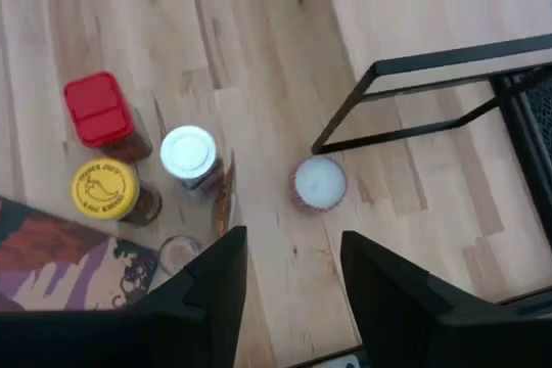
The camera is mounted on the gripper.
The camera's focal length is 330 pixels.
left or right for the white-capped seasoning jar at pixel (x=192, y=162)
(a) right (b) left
(b)
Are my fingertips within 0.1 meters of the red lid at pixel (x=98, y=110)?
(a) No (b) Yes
(a)
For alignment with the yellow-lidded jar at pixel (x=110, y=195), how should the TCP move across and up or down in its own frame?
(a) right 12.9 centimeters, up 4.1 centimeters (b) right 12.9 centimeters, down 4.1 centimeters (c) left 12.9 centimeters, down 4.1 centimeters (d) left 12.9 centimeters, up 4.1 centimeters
(c)
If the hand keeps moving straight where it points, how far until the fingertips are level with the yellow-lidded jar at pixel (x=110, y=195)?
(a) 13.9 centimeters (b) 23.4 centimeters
(a)
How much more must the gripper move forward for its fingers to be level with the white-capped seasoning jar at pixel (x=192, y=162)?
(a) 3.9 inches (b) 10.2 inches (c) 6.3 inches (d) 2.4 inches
(c)
